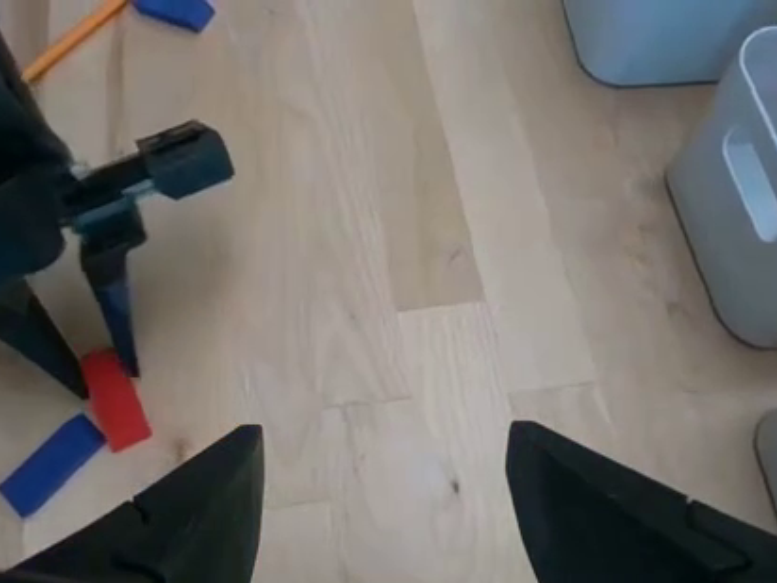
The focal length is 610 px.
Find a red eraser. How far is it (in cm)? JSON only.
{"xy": [115, 402], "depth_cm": 29.7}
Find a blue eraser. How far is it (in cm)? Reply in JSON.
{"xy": [72, 444], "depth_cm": 28.8}
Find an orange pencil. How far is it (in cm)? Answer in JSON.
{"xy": [78, 36], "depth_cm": 38.0}
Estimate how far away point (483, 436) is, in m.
0.295
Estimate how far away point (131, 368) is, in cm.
30.0
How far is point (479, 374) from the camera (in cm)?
30.7
